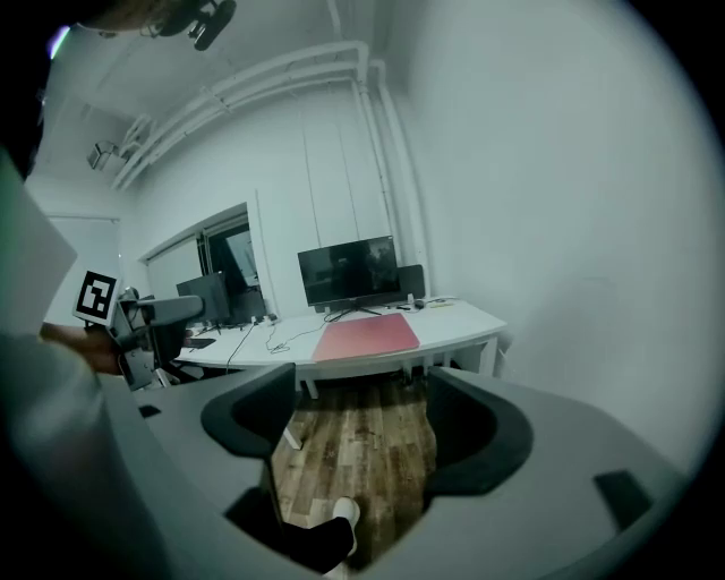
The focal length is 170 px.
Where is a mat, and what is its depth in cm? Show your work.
Position in the image: (368, 337)
Endpoints: (319, 342), (412, 330)
Span in pixels = √((412 - 319)² + (342 - 330)²) = 94 px
Real span ≈ 44.9 cm
Depth = focal length × real span / span in pixels = 170 × 44.9 / 94 = 81.2 cm
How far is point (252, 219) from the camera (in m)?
1.24
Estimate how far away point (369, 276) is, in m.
1.08
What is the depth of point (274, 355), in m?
0.73
